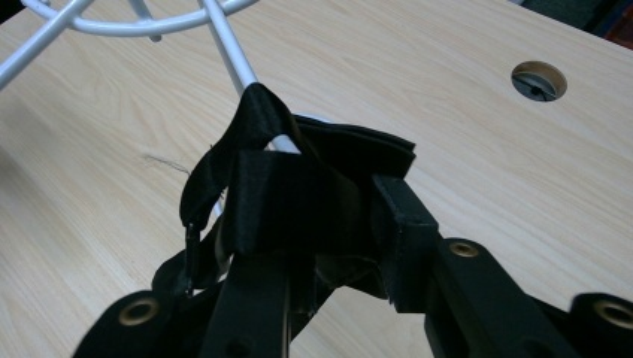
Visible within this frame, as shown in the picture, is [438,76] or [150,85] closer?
[438,76]

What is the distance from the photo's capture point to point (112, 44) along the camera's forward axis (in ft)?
1.226

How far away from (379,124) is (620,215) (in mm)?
201

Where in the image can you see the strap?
(257, 124)

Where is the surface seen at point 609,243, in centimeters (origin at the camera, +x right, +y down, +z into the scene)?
(22.3, 5.0, 24.5)

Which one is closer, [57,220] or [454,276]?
[454,276]

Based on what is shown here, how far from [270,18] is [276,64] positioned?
69 millimetres

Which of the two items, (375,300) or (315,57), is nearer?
(375,300)

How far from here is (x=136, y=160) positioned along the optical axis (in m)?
0.309

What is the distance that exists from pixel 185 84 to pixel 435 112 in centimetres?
25.4

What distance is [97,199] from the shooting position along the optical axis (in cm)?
29.5

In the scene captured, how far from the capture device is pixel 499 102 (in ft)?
0.984

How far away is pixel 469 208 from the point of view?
264mm

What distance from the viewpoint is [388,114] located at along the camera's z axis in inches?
11.99

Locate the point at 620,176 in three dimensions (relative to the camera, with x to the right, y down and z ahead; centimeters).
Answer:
(24.9, -0.2, 26.4)

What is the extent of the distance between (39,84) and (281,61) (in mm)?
272

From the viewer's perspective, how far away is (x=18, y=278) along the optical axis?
0.271 metres

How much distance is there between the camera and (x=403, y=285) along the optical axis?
0.074m
